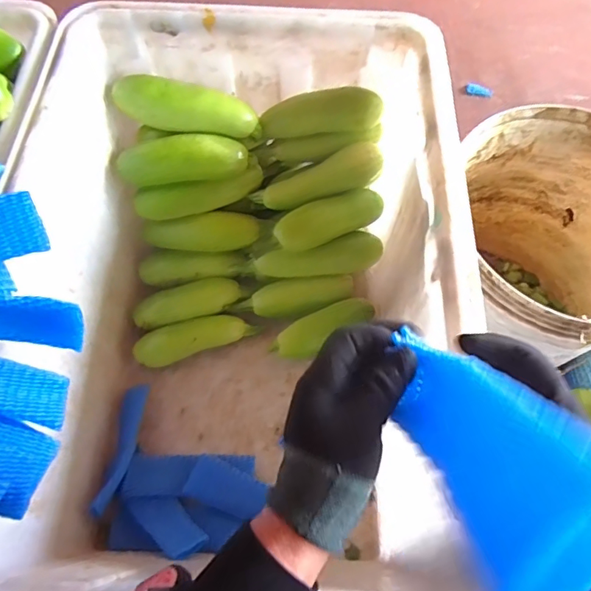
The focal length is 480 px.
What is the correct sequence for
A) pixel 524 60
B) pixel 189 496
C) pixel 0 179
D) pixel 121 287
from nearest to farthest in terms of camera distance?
1. pixel 0 179
2. pixel 189 496
3. pixel 121 287
4. pixel 524 60

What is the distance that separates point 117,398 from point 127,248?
23.6 cm

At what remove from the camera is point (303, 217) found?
0.705 m

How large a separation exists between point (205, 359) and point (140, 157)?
327 mm

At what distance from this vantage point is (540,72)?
1.122 meters

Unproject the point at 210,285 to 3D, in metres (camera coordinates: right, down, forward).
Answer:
(-0.142, -0.017, 0.810)

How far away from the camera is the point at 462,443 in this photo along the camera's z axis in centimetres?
22.1

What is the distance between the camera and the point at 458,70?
1.097 m

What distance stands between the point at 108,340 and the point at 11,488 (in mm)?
372

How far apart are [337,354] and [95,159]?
1.778 feet

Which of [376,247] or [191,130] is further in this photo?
[376,247]

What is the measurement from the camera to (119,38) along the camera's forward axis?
2.165 ft

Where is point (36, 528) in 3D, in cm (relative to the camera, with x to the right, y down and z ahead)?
(-28.9, 26.0, 54.0)

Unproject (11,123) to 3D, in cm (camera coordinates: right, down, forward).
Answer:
(-32.7, -19.7, 55.8)

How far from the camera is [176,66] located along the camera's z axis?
0.696m

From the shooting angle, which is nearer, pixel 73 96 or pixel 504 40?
pixel 73 96

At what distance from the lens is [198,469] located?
693 millimetres

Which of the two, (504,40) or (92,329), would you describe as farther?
(504,40)

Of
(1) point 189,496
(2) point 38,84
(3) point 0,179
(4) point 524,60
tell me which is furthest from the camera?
(4) point 524,60

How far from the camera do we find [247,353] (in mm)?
822

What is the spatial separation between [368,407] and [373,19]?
0.560 metres

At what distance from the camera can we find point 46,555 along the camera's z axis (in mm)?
557

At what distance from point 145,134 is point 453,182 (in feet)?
1.557
